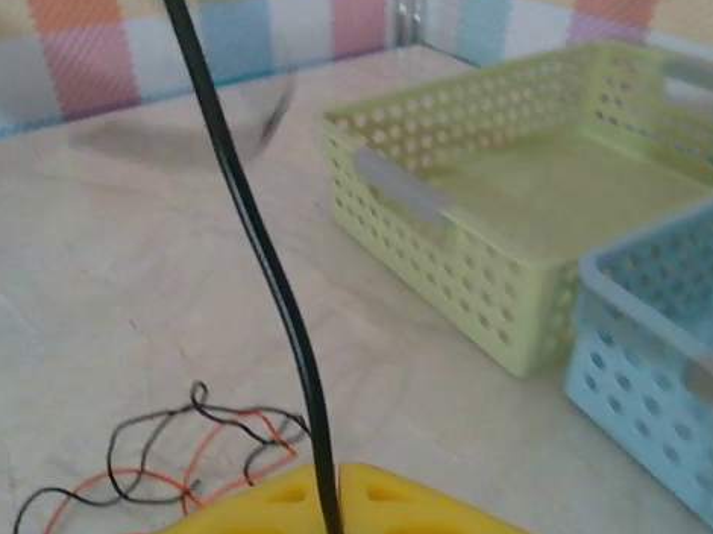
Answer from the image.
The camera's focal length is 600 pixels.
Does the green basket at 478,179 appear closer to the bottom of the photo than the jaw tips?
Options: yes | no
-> no
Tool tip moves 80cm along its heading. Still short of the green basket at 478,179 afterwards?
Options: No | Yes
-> No
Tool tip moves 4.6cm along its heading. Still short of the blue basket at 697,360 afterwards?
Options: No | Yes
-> Yes
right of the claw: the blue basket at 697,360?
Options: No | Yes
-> Yes
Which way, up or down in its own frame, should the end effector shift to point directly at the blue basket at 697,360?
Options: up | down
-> down
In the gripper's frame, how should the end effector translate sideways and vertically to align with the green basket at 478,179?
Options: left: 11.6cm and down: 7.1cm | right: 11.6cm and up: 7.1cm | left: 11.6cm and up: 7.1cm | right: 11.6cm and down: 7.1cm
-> right: 11.6cm and down: 7.1cm
